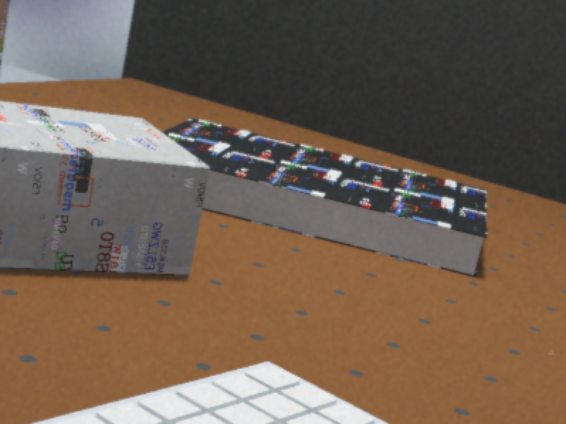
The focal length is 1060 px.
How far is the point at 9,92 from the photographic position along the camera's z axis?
38.40 inches

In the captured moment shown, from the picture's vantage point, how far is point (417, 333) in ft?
1.843

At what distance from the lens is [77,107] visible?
3.209ft

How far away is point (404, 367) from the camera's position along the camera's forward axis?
20.07 inches

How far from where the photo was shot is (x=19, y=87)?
101.2 centimetres

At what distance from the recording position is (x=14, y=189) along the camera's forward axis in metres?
0.522

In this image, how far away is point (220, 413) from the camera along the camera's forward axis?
382 mm
